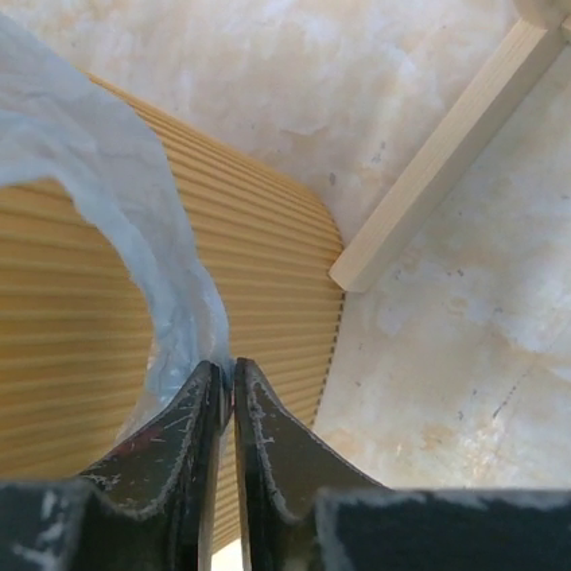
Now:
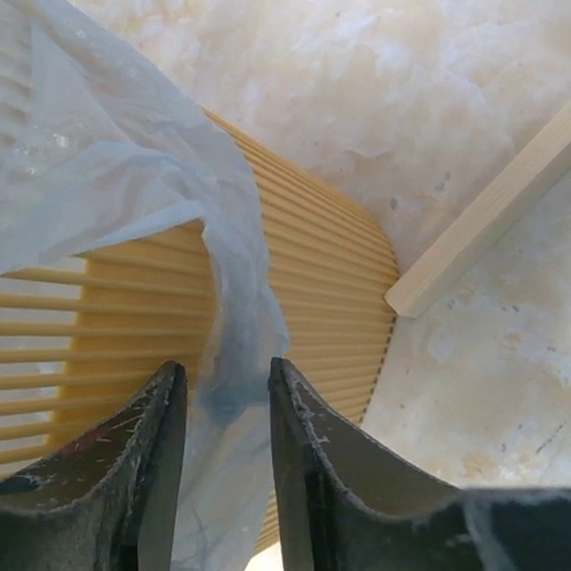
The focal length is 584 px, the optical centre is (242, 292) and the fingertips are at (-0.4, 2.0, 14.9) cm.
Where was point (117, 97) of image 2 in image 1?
out of view
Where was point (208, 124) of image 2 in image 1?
[100, 94]
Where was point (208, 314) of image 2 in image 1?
[121, 295]
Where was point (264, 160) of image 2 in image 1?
[180, 136]
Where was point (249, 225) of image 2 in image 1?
[157, 197]
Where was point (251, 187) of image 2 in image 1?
[156, 158]
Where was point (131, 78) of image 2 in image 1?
[7, 53]
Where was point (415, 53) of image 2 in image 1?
[341, 25]
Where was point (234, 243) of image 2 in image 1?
[140, 216]
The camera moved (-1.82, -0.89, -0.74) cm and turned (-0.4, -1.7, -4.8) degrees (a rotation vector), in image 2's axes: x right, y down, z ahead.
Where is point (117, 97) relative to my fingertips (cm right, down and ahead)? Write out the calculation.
Same point in image 1: out of view, so can't triangulate
Depth by eye ≈ 13.7 cm
Right of the camera = (x - centre x) * depth / focal length = (117 - 242) * 13.7 / 584 = -2.9 cm
Down from the camera = (y - centre y) * depth / focal length = (97 - 292) * 13.7 / 584 = -4.6 cm
From the fingertips = (right, down, depth) - fingertips = (-2.9, -4.6, 13.7) - (-0.4, 2.0, 14.9) = (-2.5, -6.6, -1.2) cm
Would the fingertips close on that exact spot? no
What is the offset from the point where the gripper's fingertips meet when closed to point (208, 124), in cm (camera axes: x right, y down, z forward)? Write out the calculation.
Same point in image 1: (100, 94)
Lens distortion: small
Corrected for the turn = (100, 94) rotated by (0.4, 1.7, 4.8) degrees = (135, 80)
Shift in x = 135 - 208 = -73 px
Pixels from centre = 135 - 242 = -107 px
Depth = (focal length * move right - pixels from centre * move ahead) / shift = (584 * (-1.82) - (-107) * (-0.74)) / (-73) = (-1062.88 - 79.18) / (-73) = -1142.06 / (-73) = 15.6 cm
Right of the camera = (x - centre x) * depth / focal length = (208 - 242) * 15.6 / 584 = -0.9 cm
Down from the camera = (y - centre y) * depth / focal length = (124 - 292) * 15.6 / 584 = -4.5 cm
From the fingertips = (right, down, depth) - fingertips = (-0.9, -4.5, 15.6) - (-0.4, 2.0, 14.9) = (-0.5, -6.5, 0.7) cm
Would the fingertips close on that exact spot? no
